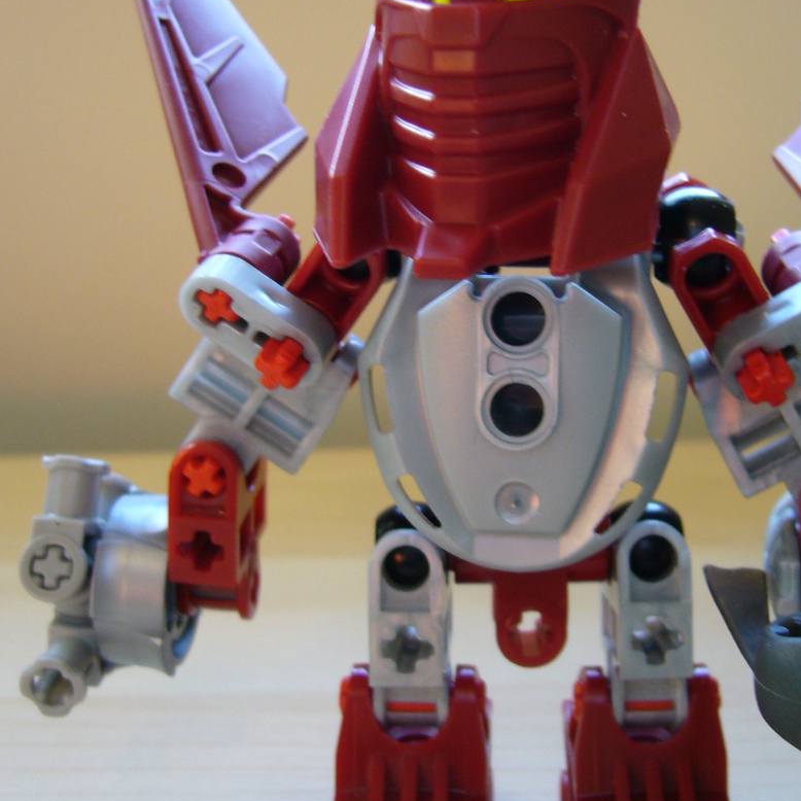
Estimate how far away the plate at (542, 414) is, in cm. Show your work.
Edges: (361, 387), (687, 387)
Physical size: about 3.0 cm
Size in the image = 687 - 361 = 326 px
Focal length: about 1330 px
Distance = focal length * physical size / size in the image = 1330 * 3.0 / 326 = 12.2 cm
